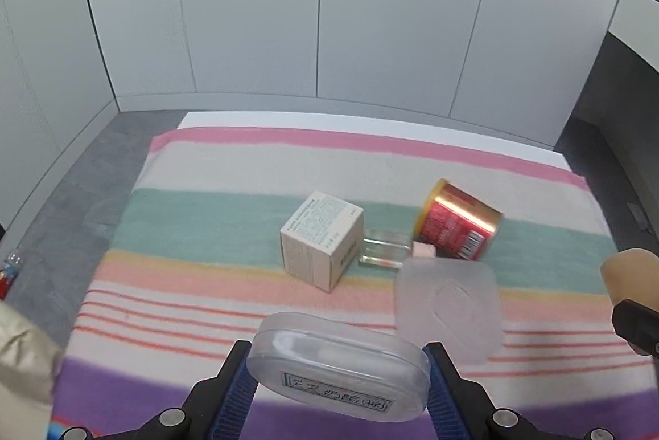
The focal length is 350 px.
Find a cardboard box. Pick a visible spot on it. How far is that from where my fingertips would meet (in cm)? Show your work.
Where the fingertips would meet: at (335, 352), depth ≈ 13.1 cm
Cardboard box: at (324, 234), depth ≈ 24.5 cm
Ahead = object depth − fingertip depth = 24.5 − 13.1 = 11.4 cm
Right of the fingertips ≈ -0.8 cm
Down from the fingertips ≈ -5.3 cm
Distance = √(ahead² + right² + down²) = √(11.4² + (-0.8)² + (-5.3)²) = 12.6 cm
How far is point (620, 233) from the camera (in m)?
0.992
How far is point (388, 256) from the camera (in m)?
0.300
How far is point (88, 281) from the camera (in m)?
0.775
